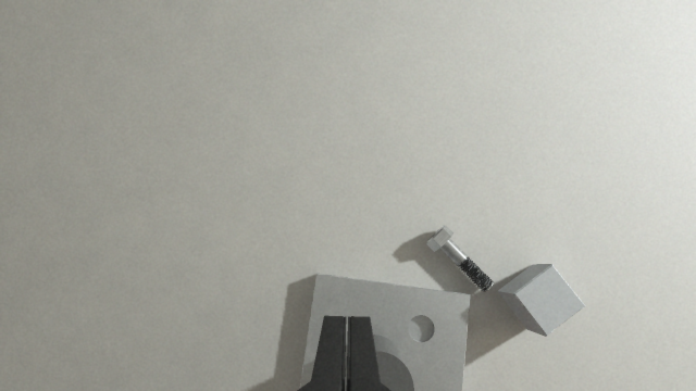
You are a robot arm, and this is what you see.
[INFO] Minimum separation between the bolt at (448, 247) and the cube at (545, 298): 0.7cm
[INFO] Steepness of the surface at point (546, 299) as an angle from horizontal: 0°
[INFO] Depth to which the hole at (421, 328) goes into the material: 0.5cm
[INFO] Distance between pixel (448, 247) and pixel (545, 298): 6.2cm
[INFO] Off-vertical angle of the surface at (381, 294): 90°
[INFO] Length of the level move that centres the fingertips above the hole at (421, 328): 4.4cm
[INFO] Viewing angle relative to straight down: 10°
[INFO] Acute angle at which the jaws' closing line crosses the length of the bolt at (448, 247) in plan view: 45°
